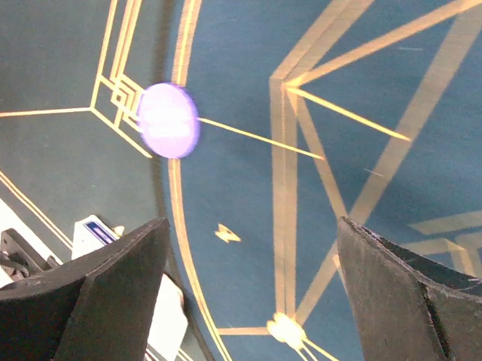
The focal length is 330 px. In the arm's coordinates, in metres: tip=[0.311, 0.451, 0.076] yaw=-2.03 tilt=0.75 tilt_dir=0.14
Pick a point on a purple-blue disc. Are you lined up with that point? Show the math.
Purple-blue disc: at (169, 123)
Where the gripper would land if lowered straight down: (288, 214)
Error right in the image ≈ -0.077 m
Error up in the image ≈ 0.051 m
Image right, in the arm's axes = (cos(yaw), sin(yaw)) = (cos(-2.03), sin(-2.03)) = (-0.443, -0.896)
Image up, in the arm's axes = (-sin(yaw), cos(yaw)) = (0.896, -0.443)
Move = error right × image right + error up × image up = -0.077 × (-0.443, -0.896) + 0.051 × (0.896, -0.443) = (0.080, 0.046) m
Goal = tip + move = (0.311, 0.451) + (0.080, 0.046) = (0.391, 0.497) m
Length of the move = √(0.080² + 0.046²) = 0.092 m
Lined up (within 0.02 m)? 0.092 ≥ 0.02, so no
